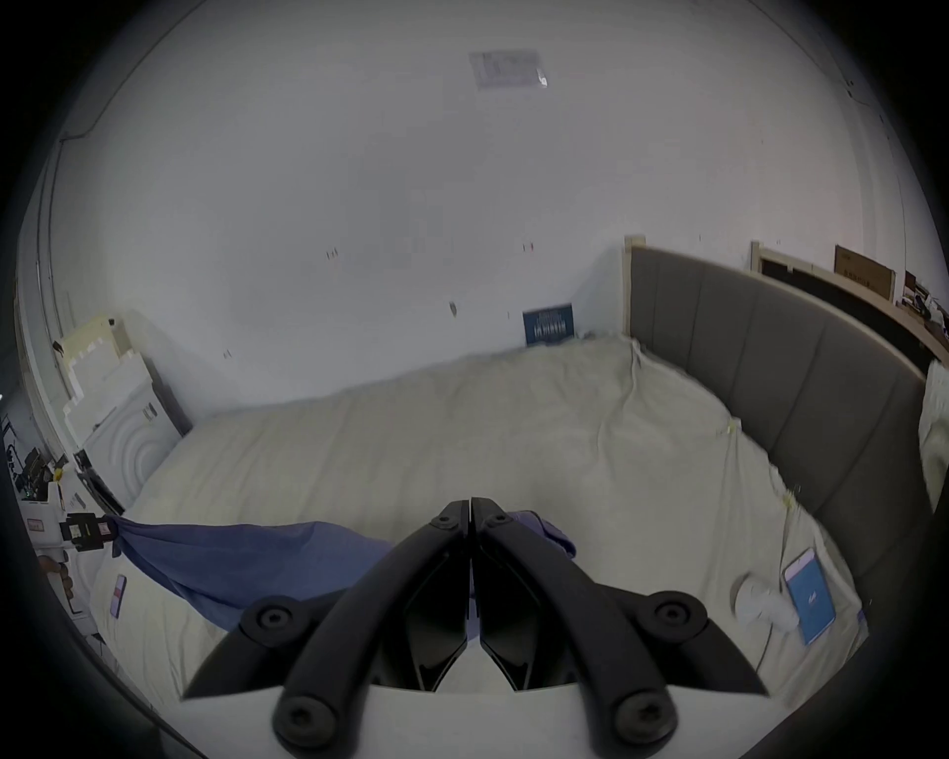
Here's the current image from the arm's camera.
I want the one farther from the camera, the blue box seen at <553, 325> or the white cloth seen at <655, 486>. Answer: The blue box
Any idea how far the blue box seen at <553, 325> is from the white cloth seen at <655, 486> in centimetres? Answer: 68.1 centimeters
